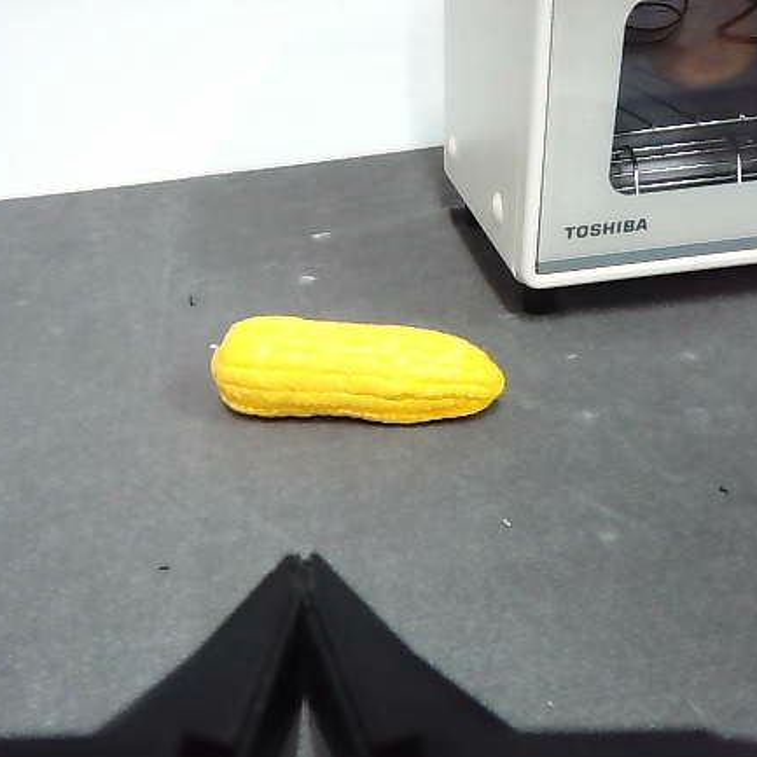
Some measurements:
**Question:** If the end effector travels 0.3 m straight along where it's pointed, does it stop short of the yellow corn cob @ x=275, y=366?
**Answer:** No

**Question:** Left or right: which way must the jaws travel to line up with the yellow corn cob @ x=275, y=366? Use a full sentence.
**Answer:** Compared with the jaws, the yellow corn cob @ x=275, y=366 is off to the left.

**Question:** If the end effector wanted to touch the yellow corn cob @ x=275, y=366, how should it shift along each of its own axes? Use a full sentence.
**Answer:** The gripper should go 0.013 m to the left, 0.032 m down and 0.243 m forward.

